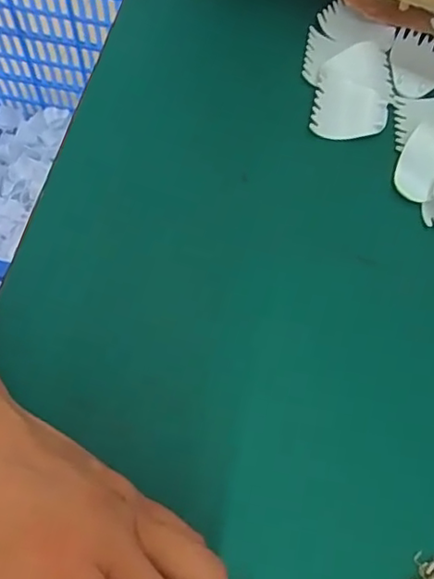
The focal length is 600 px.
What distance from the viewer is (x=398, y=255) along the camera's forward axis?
0.337 meters

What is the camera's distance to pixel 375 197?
1.104 ft

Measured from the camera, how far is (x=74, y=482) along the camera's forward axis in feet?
0.736

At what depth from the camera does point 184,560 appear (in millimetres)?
228

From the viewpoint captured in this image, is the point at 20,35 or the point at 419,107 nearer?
the point at 419,107

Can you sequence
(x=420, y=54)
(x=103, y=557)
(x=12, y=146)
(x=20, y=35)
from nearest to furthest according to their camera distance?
(x=103, y=557)
(x=420, y=54)
(x=20, y=35)
(x=12, y=146)

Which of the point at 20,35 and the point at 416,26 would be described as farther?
the point at 20,35

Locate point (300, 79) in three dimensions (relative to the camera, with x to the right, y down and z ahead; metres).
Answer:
(0.050, -0.126, 0.350)

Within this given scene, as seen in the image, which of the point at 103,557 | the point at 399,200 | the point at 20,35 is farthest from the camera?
the point at 20,35

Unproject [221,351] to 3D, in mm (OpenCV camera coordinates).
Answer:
(3, 38, 386)

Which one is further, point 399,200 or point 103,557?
point 399,200

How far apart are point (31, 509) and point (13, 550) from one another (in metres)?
0.013

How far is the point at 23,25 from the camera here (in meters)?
0.908

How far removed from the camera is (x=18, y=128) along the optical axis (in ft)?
3.606

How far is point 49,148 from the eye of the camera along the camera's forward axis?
1.077 metres

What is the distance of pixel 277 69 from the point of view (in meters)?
0.357

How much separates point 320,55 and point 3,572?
1.001ft

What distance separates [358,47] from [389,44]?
31mm

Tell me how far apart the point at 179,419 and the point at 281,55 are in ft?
0.779

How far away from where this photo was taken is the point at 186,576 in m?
0.226

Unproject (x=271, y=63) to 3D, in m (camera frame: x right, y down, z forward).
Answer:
(0.034, -0.139, 0.358)

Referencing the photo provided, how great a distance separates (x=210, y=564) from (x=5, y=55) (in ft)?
3.151

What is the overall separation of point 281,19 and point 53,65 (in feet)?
2.385
